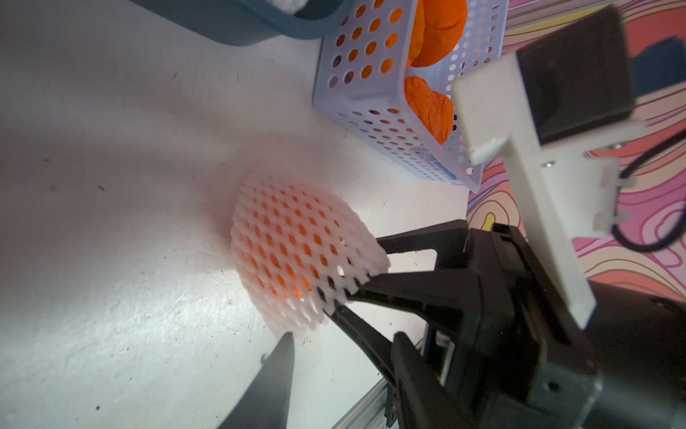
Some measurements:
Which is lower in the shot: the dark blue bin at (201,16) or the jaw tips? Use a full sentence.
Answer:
The jaw tips are lower in the shot.
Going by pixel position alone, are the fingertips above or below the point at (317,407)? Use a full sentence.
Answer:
In the photo, the fingertips are above the point at (317,407).
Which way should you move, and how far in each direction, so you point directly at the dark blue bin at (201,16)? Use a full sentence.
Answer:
To aim the arm at the dark blue bin at (201,16), jog it 5.8 cm left and 11.0 cm up.
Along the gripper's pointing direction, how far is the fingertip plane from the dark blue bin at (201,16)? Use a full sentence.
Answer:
For the fingertips to be even with the dark blue bin at (201,16), the arm must advance 5.8 cm.
